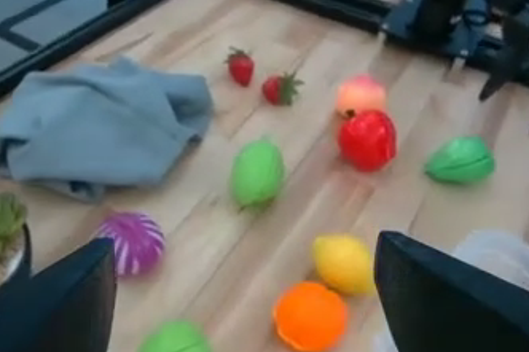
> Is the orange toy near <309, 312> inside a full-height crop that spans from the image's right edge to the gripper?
Yes
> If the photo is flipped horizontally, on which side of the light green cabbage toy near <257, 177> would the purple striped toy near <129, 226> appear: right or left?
Right
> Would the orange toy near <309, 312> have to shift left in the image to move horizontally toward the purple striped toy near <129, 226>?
Yes
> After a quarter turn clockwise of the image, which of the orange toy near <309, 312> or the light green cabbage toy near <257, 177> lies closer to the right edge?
The light green cabbage toy
